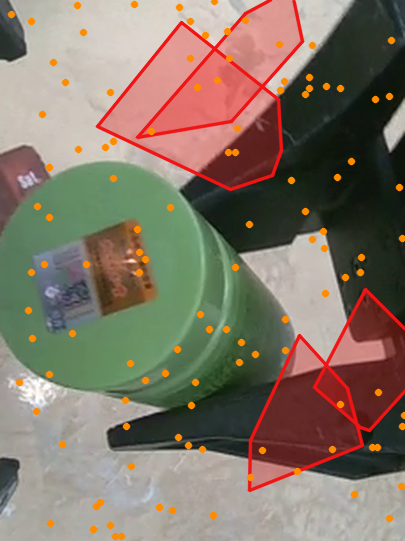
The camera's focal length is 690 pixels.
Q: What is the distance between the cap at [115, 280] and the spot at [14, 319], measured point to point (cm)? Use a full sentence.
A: Between the cap at [115, 280] and the spot at [14, 319], the distance is 2.4 centimetres.
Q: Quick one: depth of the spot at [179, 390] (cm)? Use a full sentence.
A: From the lens, the spot at [179, 390] is about 16.0 centimetres away.
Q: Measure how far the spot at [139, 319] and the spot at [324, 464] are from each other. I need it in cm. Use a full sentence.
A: The distance of the spot at [139, 319] from the spot at [324, 464] is about 9.0 centimetres.
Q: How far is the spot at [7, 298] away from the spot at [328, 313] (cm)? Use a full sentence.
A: The spot at [328, 313] lies at a distance from the spot at [7, 298] of about 38.3 centimetres.
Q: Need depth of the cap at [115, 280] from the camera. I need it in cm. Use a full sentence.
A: The cap at [115, 280] appears at a camera distance of 14.1 centimetres.
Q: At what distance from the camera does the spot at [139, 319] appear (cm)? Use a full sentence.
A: Measured from the camera, the spot at [139, 319] is 13.8 centimetres away.
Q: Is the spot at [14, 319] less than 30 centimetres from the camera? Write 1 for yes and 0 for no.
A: 1
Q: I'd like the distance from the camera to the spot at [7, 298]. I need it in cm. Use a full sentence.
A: From the lens, the spot at [7, 298] is about 14.7 centimetres away.
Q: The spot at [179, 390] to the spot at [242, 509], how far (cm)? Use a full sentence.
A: As the crow flies, the spot at [179, 390] to the spot at [242, 509] is 27.8 centimetres.
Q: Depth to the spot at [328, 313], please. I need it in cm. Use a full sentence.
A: The camera is separated from the spot at [328, 313] by 50.6 centimetres.
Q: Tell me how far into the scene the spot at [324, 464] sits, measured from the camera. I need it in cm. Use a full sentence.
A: The spot at [324, 464] lies at roughly 20.0 centimetres from the camera.
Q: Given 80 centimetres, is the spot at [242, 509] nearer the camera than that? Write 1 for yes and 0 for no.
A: 1
